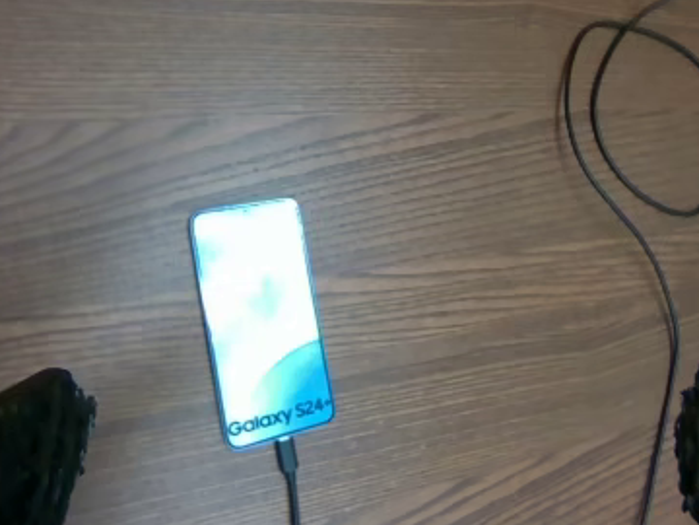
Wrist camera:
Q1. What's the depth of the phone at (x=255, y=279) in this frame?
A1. approx. 43.1cm

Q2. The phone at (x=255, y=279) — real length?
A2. approx. 15.6cm

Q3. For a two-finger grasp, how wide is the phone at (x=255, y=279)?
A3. approx. 7.4cm

